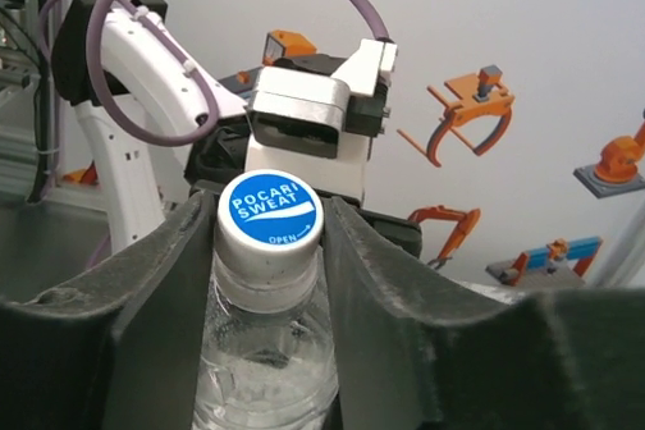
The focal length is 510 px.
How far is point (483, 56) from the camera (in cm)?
74.6
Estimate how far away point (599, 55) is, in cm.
73.2
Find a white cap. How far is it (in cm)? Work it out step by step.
Location: (271, 214)
Edge pixels: (263, 313), (274, 170)
Size in the image = √((274 − 263)² + (313 − 170)²) = 143 px
Physical size ≈ 4.1 cm
Depth = focal length × physical size ÷ size in the image = 510 × 4.1 ÷ 143 = 14.6 cm
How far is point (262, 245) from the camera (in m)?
0.128
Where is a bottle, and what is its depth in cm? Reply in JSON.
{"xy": [268, 379], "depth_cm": 16.4}
